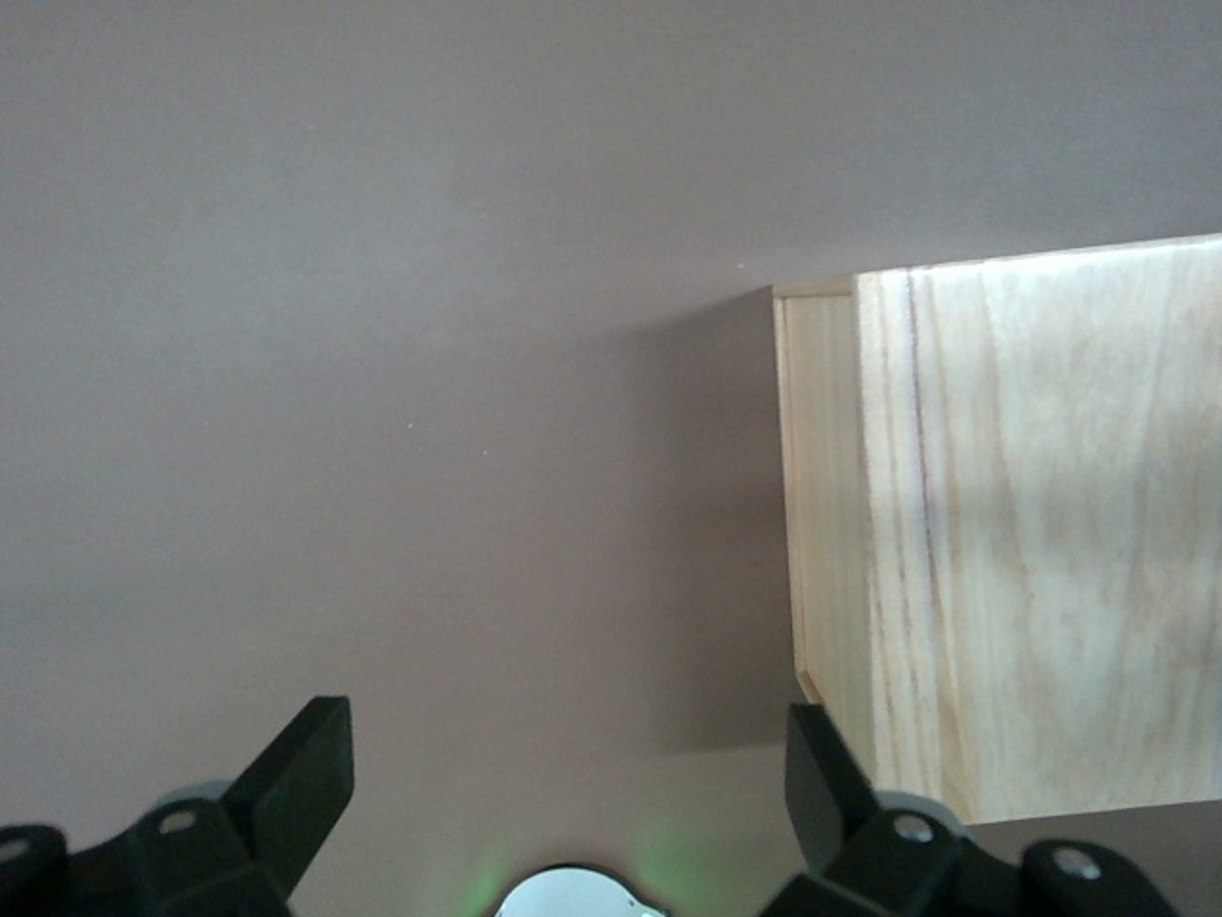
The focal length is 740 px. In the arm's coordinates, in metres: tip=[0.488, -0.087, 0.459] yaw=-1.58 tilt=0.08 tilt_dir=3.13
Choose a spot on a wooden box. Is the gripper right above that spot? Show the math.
Wooden box: at (1032, 537)
Where the gripper would land: (604, 449)
Offset right in the image ≈ 0.249 m
Offset up in the image ≈ -0.028 m
Image right, in the arm's axes = (cos(yaw), sin(yaw)) = (cos(-1.58), sin(-1.58)) = (-0.009, -1.000)
Image up, in the arm's axes = (-sin(yaw), cos(yaw)) = (1.000, -0.009)
Move = offset right × image right + offset up × image up = 0.249 × (-0.009, -1.000) + (-0.028) × (1.000, -0.009) = (-0.030, -0.249) m
New position = tip + move = (0.488, -0.087) + (-0.030, -0.249) = (0.458, -0.336) m
Distance to move = √((-0.030)² + (-0.249)²) = 0.251 m
Lined up (within 0.02 m)? 0.251 ≥ 0.02, so no
